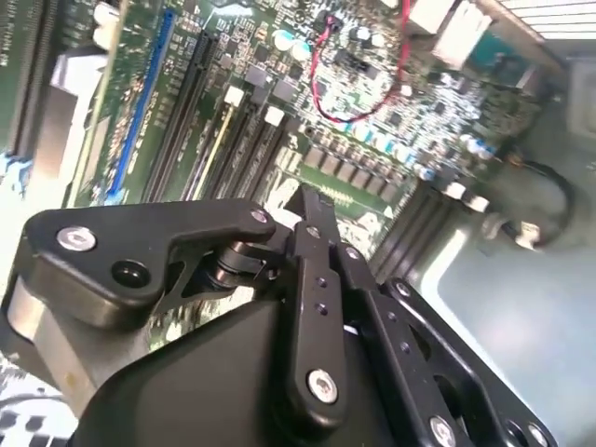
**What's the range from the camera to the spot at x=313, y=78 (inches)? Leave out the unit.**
6.8

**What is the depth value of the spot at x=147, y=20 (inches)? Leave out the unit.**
4.9

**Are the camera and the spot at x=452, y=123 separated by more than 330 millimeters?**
no

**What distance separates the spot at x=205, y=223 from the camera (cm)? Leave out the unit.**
9.6

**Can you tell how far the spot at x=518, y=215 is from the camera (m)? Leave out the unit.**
0.213

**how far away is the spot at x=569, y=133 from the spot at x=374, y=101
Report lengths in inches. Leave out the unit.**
3.7

